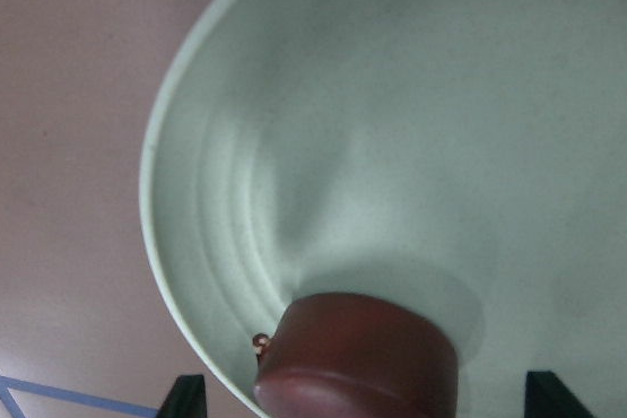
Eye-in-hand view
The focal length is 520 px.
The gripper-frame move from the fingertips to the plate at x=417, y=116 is 0.4 inches to the right, 3.2 inches up and 0.9 inches back.
